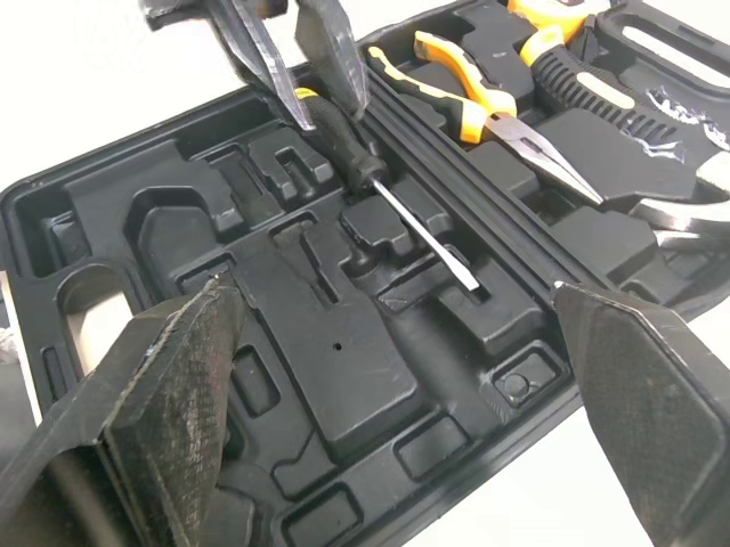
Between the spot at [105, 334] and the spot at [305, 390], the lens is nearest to the spot at [305, 390].
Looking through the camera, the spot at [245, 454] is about 160 millimetres away.
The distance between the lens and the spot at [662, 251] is 203 millimetres.
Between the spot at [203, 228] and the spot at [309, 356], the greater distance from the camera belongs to the spot at [203, 228].
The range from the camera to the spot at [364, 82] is 194 millimetres.
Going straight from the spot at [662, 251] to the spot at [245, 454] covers 199 millimetres.
